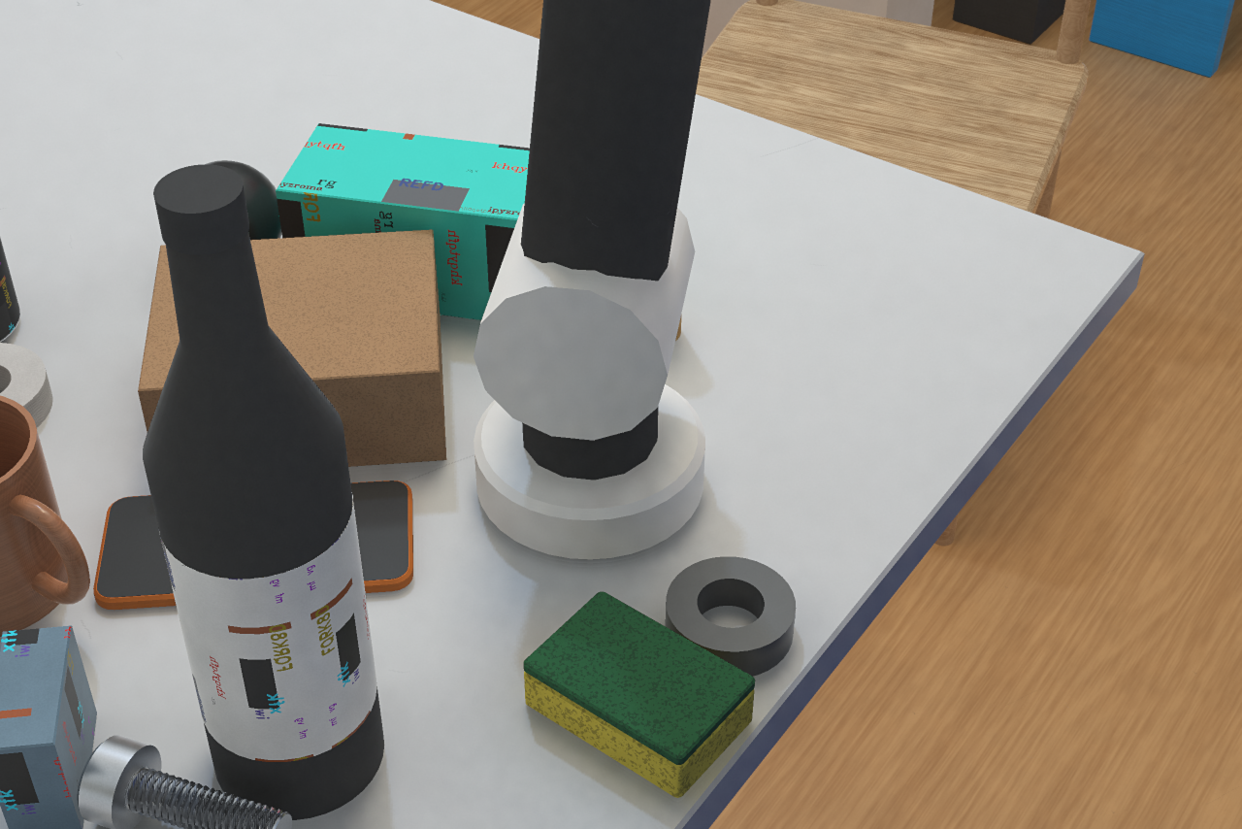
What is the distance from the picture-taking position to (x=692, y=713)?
78.5 centimetres

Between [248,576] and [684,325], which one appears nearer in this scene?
[248,576]

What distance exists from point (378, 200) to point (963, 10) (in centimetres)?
233.4

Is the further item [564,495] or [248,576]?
[564,495]

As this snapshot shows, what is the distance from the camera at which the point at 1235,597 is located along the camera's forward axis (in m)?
2.11

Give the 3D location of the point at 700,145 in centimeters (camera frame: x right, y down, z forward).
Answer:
(5.2, -17.9, 118.9)

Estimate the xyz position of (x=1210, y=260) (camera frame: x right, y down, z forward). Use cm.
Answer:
(86.3, -22.5, 262.5)

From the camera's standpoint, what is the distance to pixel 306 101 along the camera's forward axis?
48.42 inches

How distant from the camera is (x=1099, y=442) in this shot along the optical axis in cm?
232.1

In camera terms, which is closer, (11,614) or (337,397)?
(11,614)

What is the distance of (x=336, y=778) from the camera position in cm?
77.0

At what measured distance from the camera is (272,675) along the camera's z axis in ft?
2.35

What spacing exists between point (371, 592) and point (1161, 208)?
2115 millimetres

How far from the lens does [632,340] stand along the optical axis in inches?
31.87

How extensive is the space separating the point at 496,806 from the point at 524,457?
191mm

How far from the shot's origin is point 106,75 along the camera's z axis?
1.26 m

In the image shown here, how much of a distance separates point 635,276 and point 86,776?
321 mm
